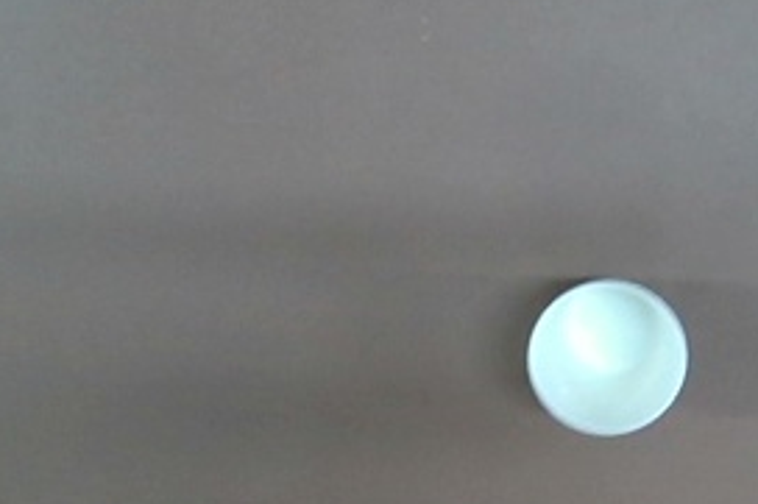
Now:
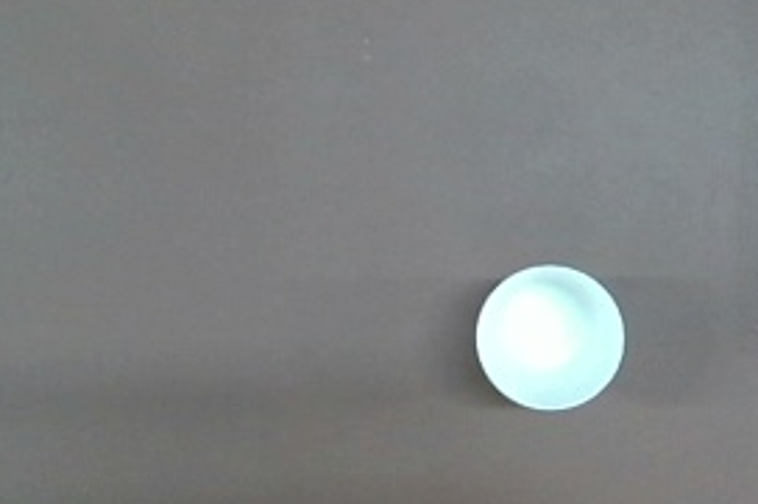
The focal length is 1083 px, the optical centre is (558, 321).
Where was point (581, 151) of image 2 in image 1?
[650, 145]
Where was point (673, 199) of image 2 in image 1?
[748, 200]
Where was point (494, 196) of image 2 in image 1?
[556, 191]
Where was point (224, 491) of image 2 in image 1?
[271, 484]
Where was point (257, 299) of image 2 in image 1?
[306, 291]
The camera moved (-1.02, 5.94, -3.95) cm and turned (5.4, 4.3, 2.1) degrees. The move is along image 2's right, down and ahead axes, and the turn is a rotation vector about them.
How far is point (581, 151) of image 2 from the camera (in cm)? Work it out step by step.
In image 1: (650, 145)
Lens distortion: small
Corrected for the turn = (650, 145) rotated by (-5.4, -4.3, -2.1) degrees = (563, 247)
Parallax in y = 247 - 151 = 96 px
Pixels from centre = 247 - 321 = -74 px
Depth = (focal length * move down - pixels from centre * move ahead) / parallax = (1083 * 5.94 - (-74) * (-3.95)) / 96 = (6433.02 - 292.3) / 96 = 6140.72 / 96 = 64.0 cm
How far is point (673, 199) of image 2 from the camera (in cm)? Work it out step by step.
In image 1: (748, 200)
Lens distortion: small
Corrected for the turn = (748, 200) rotated by (-5.4, -4.3, -2.1) degrees = (662, 298)
Parallax in y = 298 - 199 = 99 px
Pixels from centre = 298 - 321 = -23 px
Depth = (focal length * move down - pixels from centre * move ahead) / parallax = (1083 * 5.94 - (-23) * (-3.95)) / 99 = (6433.02 - 90.85) / 99 = 6342.17 / 99 = 64.1 cm
